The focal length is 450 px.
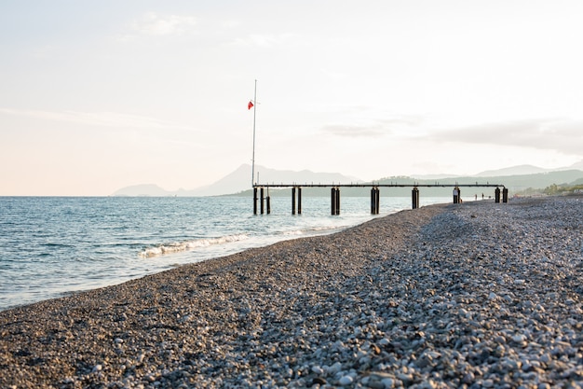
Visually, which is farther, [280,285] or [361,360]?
[280,285]

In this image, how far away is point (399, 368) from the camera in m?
5.61

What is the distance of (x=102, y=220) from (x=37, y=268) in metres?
39.4

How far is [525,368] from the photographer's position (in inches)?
199

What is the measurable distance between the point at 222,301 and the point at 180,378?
411cm

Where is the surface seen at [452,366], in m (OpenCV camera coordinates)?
(1.93, 2.06, 5.40)

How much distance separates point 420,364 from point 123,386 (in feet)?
14.3

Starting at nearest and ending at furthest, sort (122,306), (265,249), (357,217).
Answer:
(122,306), (265,249), (357,217)

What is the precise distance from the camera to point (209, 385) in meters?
6.47

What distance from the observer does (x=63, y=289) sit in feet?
52.5

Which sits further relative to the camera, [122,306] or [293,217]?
[293,217]

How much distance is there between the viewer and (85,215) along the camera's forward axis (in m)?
73.3

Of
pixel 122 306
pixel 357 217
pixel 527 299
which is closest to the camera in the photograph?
pixel 527 299

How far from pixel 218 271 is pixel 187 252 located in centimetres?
1068

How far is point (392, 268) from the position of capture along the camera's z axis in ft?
43.5

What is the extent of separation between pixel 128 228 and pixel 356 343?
1667 inches

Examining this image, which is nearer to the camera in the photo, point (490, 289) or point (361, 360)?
point (361, 360)

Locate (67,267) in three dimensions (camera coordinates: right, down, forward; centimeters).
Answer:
(-1059, 344, 2127)

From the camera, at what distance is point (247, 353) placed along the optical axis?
7555 millimetres

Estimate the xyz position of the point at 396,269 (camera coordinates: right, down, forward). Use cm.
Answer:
(303, 215, 1299)

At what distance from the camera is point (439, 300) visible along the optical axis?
27.3 feet

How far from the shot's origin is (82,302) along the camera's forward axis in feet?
40.4

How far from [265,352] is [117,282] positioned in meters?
11.4
